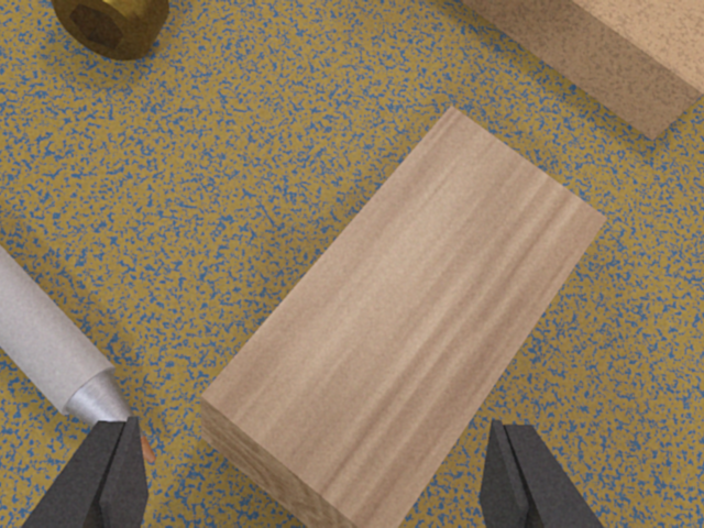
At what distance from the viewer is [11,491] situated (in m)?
0.173

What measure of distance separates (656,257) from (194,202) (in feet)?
0.467

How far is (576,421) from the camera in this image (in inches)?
8.18

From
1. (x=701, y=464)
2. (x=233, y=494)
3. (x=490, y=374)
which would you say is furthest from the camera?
(x=701, y=464)

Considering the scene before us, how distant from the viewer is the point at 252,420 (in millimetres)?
138

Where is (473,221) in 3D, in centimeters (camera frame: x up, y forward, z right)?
(0.9, 16.3, 2.7)

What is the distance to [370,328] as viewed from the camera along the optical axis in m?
0.149

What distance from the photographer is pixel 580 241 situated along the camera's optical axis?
0.545ft

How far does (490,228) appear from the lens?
0.163 metres

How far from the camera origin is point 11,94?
0.212 metres

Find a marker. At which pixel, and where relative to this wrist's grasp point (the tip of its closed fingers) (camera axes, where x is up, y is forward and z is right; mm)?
[9, 305], offset (19, 62, -77)

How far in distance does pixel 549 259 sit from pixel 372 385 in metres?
0.050

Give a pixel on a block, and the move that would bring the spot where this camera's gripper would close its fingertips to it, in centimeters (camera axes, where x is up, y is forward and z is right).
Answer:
(398, 331), offset (1.6, 3.9, 1.5)

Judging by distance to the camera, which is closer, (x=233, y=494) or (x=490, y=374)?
(x=490, y=374)

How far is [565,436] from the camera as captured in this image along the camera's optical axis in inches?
8.09

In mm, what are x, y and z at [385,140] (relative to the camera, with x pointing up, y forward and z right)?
(39, 230, 10)

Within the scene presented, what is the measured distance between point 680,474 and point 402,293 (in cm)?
11.0

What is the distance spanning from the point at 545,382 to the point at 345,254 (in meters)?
0.087

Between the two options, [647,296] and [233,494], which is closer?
[233,494]
